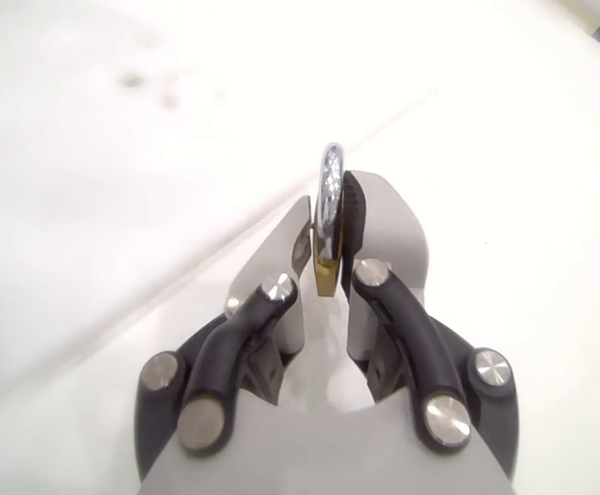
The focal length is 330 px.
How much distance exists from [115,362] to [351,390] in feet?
0.316

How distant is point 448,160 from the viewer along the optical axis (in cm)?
19.4

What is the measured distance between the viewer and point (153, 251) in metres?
0.156

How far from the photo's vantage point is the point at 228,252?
0.523 ft

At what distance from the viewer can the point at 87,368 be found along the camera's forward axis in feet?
0.453

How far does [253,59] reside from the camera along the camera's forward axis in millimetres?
205

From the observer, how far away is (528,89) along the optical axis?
0.762 feet

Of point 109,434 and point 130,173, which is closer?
point 109,434

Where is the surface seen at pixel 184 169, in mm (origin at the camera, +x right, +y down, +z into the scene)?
(-60, -40, 171)

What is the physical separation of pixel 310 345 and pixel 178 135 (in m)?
0.130

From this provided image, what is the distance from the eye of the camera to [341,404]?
14.3 cm

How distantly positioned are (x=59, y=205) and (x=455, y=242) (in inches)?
7.88

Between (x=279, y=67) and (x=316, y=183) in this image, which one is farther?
(x=279, y=67)

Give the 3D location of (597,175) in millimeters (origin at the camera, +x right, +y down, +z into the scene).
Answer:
(219, -50, 207)

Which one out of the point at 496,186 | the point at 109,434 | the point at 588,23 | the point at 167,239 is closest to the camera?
the point at 109,434

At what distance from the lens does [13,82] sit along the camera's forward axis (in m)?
0.180

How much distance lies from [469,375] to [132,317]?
13.1cm
